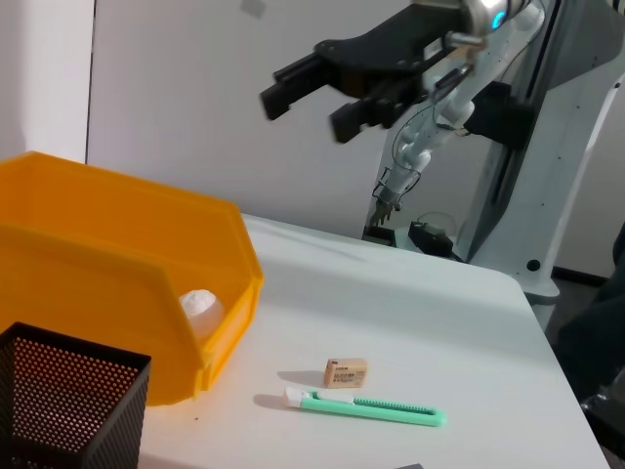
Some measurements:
Operator: If only the right half of the picture were blacked out, would the pen holder at column 69, row 401 be mostly blacked out too?
Robot: No
Operator: An arrow in the image starts at the paper ball and ends at the eraser. Ignoring vertical movement, which way does it point, left or right?
Robot: Right
